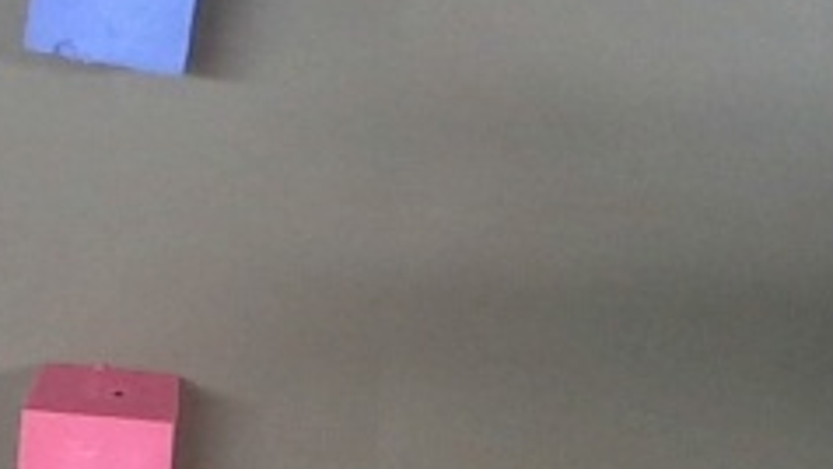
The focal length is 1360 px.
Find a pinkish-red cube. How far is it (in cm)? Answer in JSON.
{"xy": [99, 425], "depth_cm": 53.0}
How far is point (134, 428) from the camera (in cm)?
53.1
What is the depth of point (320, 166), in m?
0.579
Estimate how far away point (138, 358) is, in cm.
58.8
